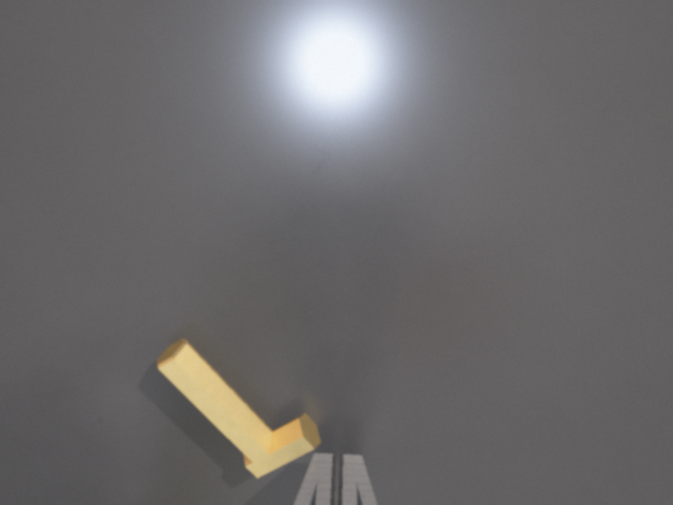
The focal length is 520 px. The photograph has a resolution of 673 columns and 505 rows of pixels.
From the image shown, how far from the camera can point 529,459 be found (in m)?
0.13

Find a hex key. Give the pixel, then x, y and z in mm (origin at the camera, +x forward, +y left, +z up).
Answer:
[237,412], at (115, 22, -36)

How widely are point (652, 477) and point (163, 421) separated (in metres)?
0.12

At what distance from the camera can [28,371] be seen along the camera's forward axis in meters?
0.12

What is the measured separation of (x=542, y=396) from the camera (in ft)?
0.39

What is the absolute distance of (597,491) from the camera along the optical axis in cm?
13.1

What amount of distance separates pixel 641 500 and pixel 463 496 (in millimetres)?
45

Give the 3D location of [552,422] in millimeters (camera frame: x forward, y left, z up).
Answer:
(122, -51, -40)

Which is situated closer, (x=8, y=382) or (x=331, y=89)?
(x=331, y=89)

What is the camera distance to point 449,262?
0.347 feet

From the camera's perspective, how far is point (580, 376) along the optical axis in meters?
0.12

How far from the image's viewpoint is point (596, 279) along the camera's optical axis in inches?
4.19

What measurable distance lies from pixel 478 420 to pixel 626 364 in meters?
0.04

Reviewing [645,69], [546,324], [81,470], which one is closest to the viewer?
[645,69]

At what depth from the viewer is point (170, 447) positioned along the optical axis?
0.13 metres

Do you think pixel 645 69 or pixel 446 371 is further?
pixel 446 371

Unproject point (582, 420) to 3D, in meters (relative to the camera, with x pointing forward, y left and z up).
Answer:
(0.122, -0.058, -0.039)

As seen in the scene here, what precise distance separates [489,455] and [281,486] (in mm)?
53
